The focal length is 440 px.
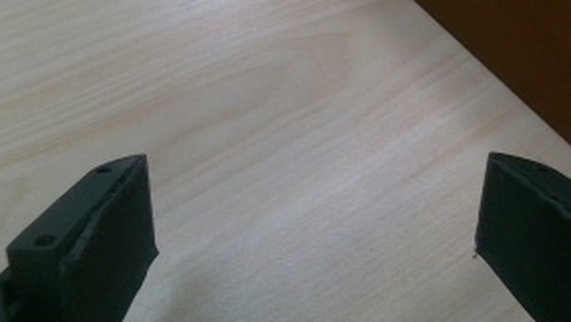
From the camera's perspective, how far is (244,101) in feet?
0.508

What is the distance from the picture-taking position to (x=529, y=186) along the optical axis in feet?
0.263

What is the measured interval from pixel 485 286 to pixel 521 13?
8.8 cm

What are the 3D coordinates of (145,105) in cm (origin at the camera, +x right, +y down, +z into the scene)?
(-4.9, -2.0, 15.2)

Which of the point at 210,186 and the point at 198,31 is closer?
the point at 210,186

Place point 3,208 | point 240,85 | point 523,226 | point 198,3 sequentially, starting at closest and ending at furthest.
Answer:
point 523,226, point 3,208, point 240,85, point 198,3

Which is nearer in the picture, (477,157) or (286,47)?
(477,157)

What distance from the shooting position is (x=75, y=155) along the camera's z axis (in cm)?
14.1

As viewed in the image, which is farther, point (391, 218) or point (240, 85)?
point (240, 85)

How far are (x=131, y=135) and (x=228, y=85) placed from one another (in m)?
0.038

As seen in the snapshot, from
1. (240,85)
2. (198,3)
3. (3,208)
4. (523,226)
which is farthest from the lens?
(198,3)

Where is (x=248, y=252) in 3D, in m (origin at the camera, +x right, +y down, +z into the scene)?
(-0.011, 0.027, 0.128)

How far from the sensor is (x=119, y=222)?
0.260ft

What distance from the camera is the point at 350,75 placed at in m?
0.163

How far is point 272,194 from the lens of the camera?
138mm

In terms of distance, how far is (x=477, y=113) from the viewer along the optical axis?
0.513 feet

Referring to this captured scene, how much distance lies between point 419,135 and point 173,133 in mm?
84

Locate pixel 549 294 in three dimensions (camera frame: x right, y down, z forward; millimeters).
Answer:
(45, 23, 76)

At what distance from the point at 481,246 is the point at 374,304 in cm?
3.9

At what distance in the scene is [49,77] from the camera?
157 millimetres

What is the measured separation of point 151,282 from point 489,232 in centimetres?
8.8

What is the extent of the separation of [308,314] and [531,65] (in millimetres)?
111

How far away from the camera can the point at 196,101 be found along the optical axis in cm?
15.4
